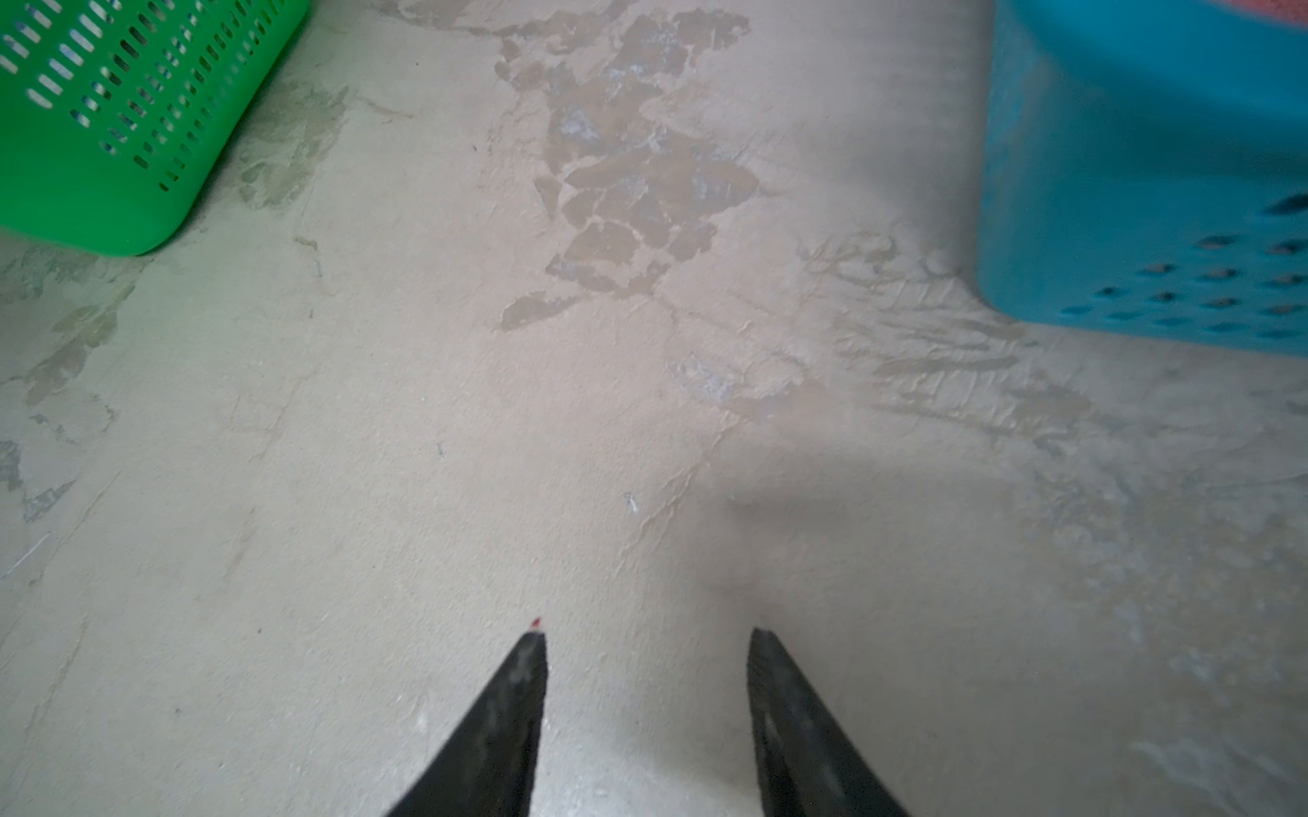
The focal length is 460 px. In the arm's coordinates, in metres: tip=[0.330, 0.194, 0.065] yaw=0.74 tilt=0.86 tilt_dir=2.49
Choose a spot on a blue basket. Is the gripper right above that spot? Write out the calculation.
Blue basket: at (1146, 180)
Where the gripper would land: (677, 641)
Gap right in the image ~ 0.092 m
Gap up in the image ~ 0.071 m
Image right, in the arm's axes = (cos(yaw), sin(yaw)) = (cos(0.74), sin(0.74)) = (0.738, 0.674)
Image up, in the arm's axes = (-sin(yaw), cos(yaw)) = (-0.674, 0.738)
Move = gap right * image right + gap up * image up = 0.092 * (0.738, 0.674) + 0.071 * (-0.674, 0.738) = (0.020, 0.114) m
Target = tip + move = (0.330, 0.194) + (0.020, 0.114) = (0.350, 0.308) m
Length of the move = sqrt(0.020**2 + 0.114**2) = 0.116 m
Lined up (within 0.02 m)? 0.116 >= 0.02, so no
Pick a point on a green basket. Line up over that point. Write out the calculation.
Green basket: at (129, 80)
Where the gripper would land: (677, 641)
Gap right in the image ~ -0.232 m
Gap up in the image ~ 0.217 m
Image right, in the arm's axes = (cos(yaw), sin(yaw)) = (cos(0.74), sin(0.74)) = (0.738, 0.674)
Image up, in the arm's axes = (-sin(yaw), cos(yaw)) = (-0.674, 0.738)
Move = gap right * image right + gap up * image up = -0.232 * (0.738, 0.674) + 0.217 * (-0.674, 0.738) = (-0.317, 0.004) m
Target = tip + move = (0.330, 0.194) + (-0.317, 0.004) = (0.013, 0.198) m
Length of the move = sqrt((-0.317)**2 + 0.004**2) = 0.317 m
Lined up to begin with (within 0.02 m)? 0.317 >= 0.02, so no
